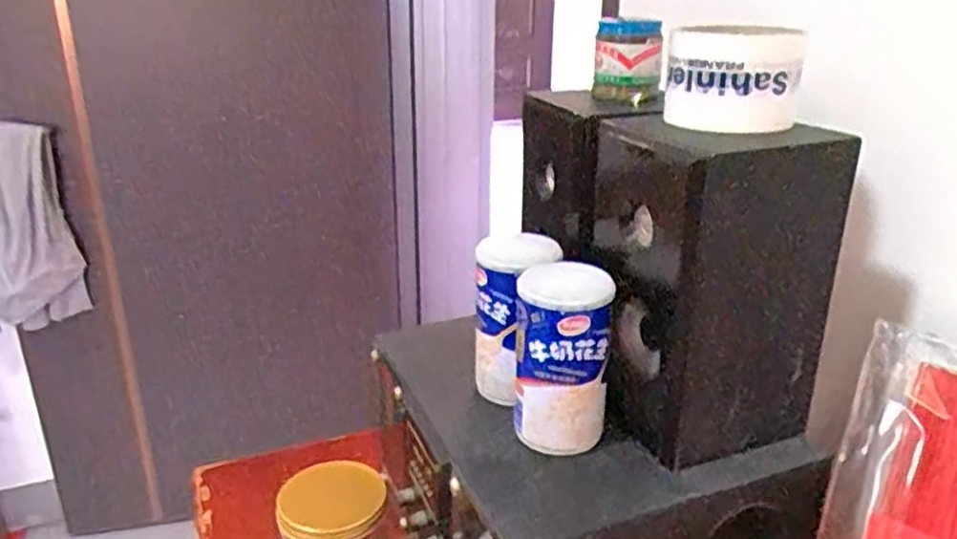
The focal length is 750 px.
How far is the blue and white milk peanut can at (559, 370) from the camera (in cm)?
53.0
